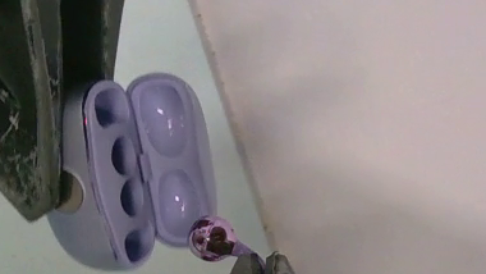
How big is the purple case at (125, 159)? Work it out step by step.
Actual size ≈ 6.0 cm
Endpoints: (114, 83), (141, 263)
Size in the image = √((141 − 114)² + (263 − 83)²) = 182 px
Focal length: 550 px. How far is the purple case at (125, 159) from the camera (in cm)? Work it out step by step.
Depth = focal length × actual size / size in the image = 550 × 6.0 / 182 = 18.1 cm
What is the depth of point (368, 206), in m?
0.629
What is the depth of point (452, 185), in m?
0.566
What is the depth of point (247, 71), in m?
0.710
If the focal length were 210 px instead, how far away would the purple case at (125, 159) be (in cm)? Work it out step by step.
Depth = focal length × actual size / size in the image = 210 × 6.0 / 182 = 6.9 cm
